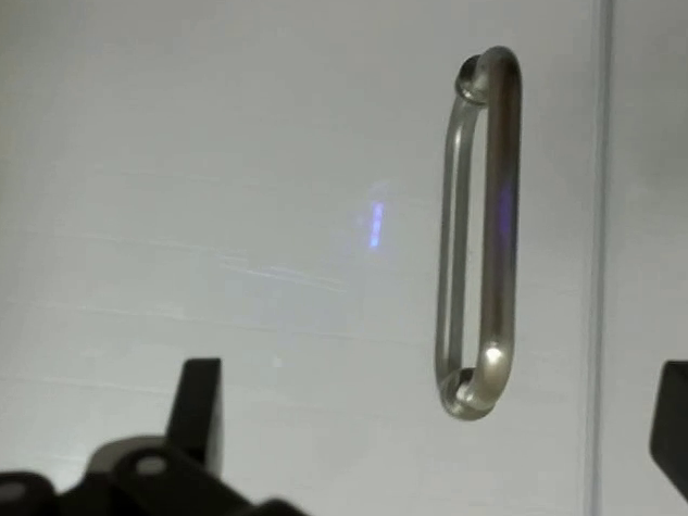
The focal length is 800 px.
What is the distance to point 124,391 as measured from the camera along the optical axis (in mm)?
1111

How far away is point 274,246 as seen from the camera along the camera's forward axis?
1.150 m

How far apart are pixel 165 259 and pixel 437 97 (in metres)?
0.461

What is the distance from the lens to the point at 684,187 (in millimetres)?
1198

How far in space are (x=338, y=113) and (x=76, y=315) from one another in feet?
1.570

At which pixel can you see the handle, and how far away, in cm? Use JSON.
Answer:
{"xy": [502, 223], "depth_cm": 44.9}

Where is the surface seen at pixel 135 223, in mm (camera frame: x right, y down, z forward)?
(-303, -50, 1143)

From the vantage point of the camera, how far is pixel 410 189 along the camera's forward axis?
1.171m

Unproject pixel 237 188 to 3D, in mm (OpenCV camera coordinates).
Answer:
(-156, -101, 1156)

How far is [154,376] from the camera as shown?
1.116 meters

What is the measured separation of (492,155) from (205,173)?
75.2 cm

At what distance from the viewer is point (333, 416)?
3.689ft

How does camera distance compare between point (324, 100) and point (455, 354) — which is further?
point (324, 100)

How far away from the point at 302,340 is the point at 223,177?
0.864 feet

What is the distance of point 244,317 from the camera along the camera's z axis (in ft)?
3.725

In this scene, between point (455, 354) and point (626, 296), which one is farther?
point (626, 296)

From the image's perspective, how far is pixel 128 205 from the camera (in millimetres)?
1145
